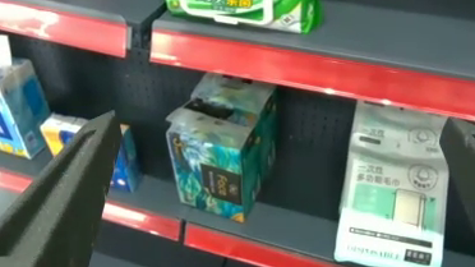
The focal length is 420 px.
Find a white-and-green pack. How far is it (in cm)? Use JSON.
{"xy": [396, 182], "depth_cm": 72.6}
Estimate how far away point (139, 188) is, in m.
0.813
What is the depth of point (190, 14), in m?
0.512
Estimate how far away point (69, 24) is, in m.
0.519
